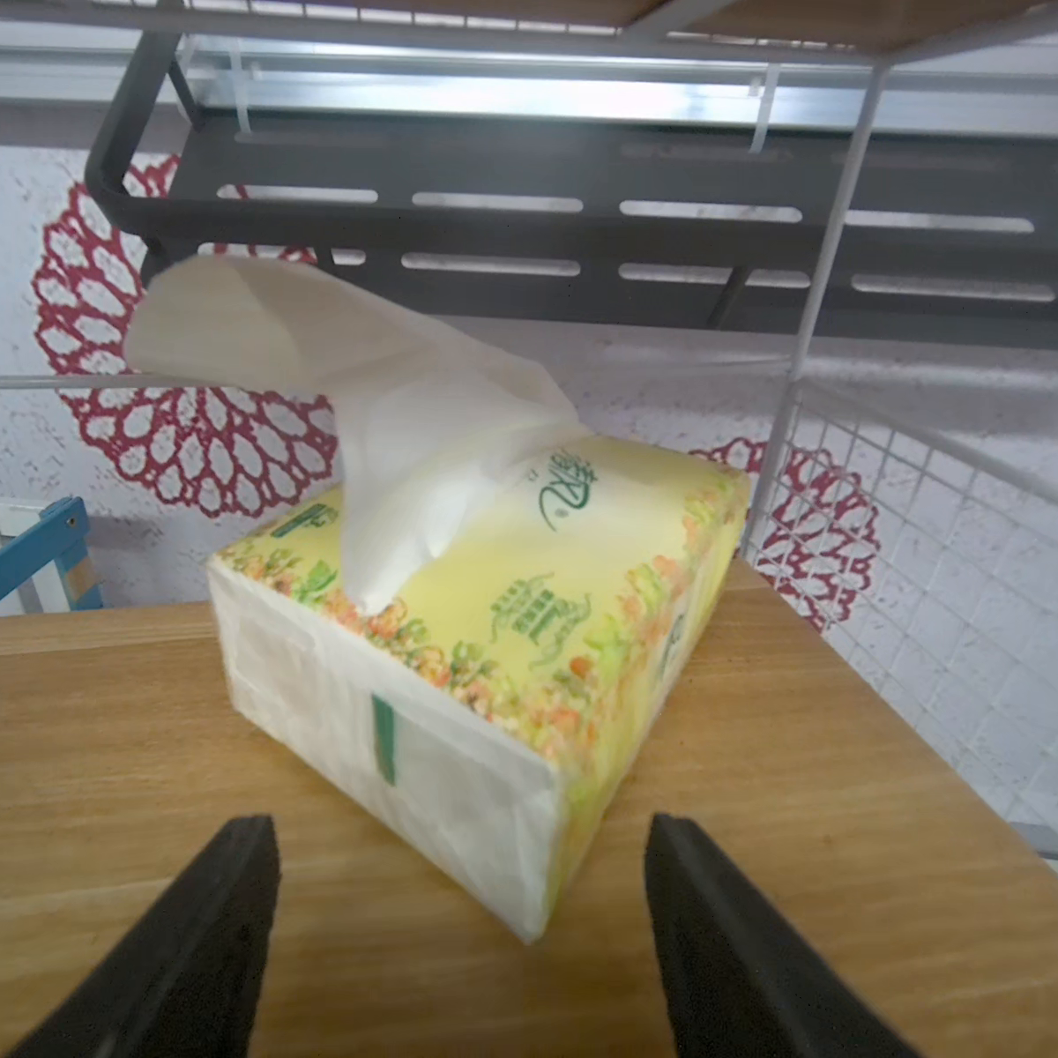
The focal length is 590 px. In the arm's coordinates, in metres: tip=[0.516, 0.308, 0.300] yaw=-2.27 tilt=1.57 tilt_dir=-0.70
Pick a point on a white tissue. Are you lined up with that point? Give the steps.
White tissue: pixel (445, 409)
Spot straight below the gripper: (460, 977)
Offset right in the picture ≈ -0.005 m
Offset up in the picture ≈ 0.073 m
Picture right, in the arm's axes = (cos(yaw), sin(yaw)) = (cos(-2.27), sin(-2.27)) = (-0.644, -0.765)
Picture up, in the arm's axes = (-sin(yaw), cos(yaw)) = (0.765, -0.644)
Move = offset right × picture right + offset up × picture up = -0.005 × (-0.644, -0.765) + 0.073 × (0.765, -0.644) = (0.059, -0.043) m
Goal = tip + move = (0.516, 0.308) + (0.059, -0.043) = (0.575, 0.265) m
Length of the move = √(0.059² + (-0.043)²) = 0.073 m
Lined up (within 0.02 m)? 0.073 ≥ 0.02, so no
